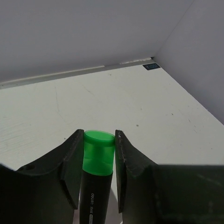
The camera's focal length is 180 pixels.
| distance from camera to the point at <222, 73> | 28.7 inches. |
| farthest of the green highlighter at <98, 149> and the point at <60, 61> | The point at <60, 61>. |
| d(the green highlighter at <98, 149>, the point at <222, 73>) | 30.1 inches. |
| distance to the point at <69, 119> minus distance to the point at <102, 171> | 11.4 inches. |
